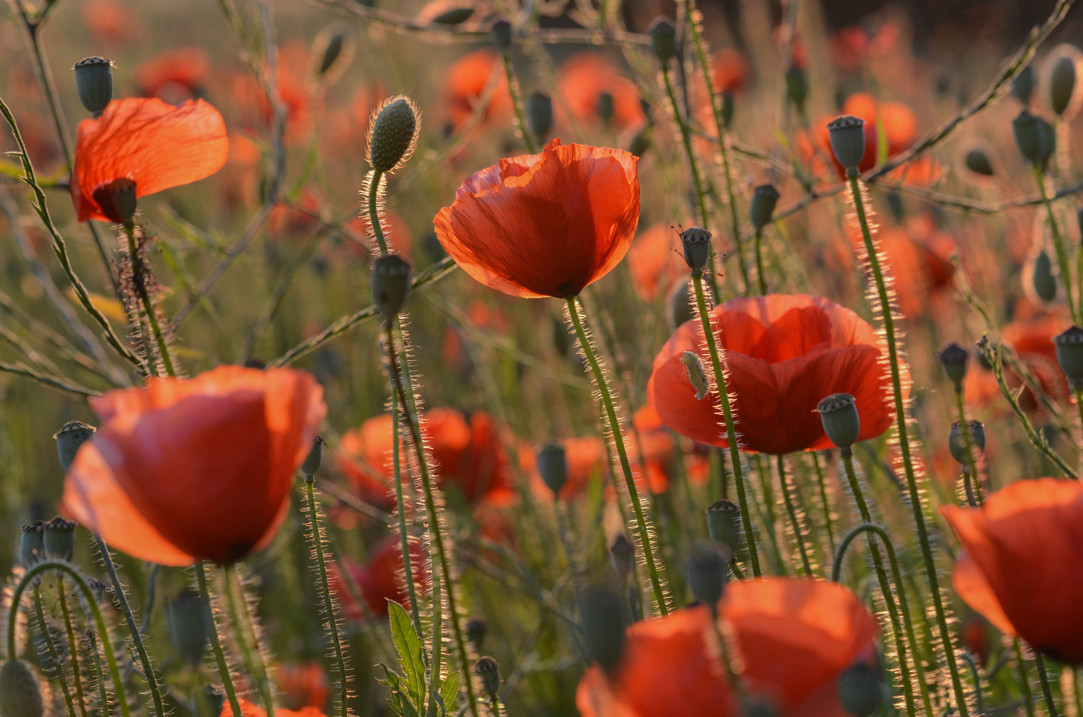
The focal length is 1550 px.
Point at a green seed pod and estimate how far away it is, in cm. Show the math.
Location: (392, 135)
Edges: (380, 171), (405, 97)
Size in pixels = √((405 - 380)² + (171 - 97)²) = 78 px
True size ≈ 2.3 cm
Depth = focal length · true size / size in pixels = 1550 · 2.3 / 78 = 45.7 cm
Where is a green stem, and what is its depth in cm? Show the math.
Location: (621, 455)
Edges: (573, 297), (668, 613)
Size in pixels = √((668 - 573)² + (613 - 297)²) = 330 px
True size ≈ 9.3 cm
Depth = focal length · true size / size in pixels = 1550 · 9.3 / 330 = 43.7 cm
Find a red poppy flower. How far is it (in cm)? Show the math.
Location: (195, 464)
Edges: (72, 516), (325, 407)
Size in pixels = √((325 - 72)² + (516 - 407)²) = 275 px
True size ≈ 6.4 cm
Depth = focal length · true size / size in pixels = 1550 · 6.4 / 275 = 36.1 cm
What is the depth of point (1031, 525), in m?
0.36
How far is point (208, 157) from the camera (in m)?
0.49
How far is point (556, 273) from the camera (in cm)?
45.0
